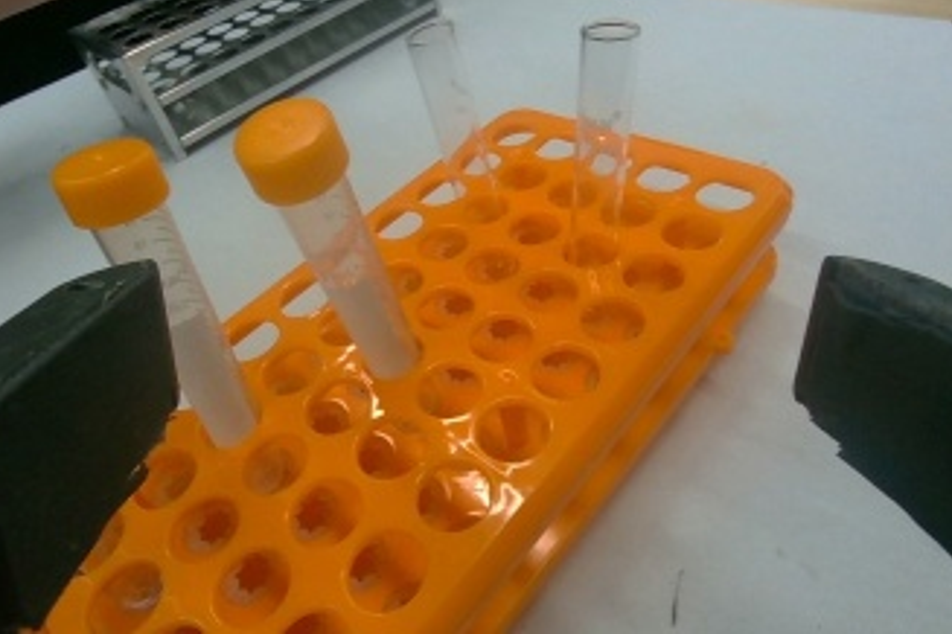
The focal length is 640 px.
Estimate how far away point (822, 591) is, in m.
0.163
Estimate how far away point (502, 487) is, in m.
0.149
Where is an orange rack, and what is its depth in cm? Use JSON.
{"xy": [391, 516], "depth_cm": 15.0}
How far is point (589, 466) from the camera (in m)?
0.156
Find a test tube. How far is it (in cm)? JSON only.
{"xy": [112, 187], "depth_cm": 12.6}
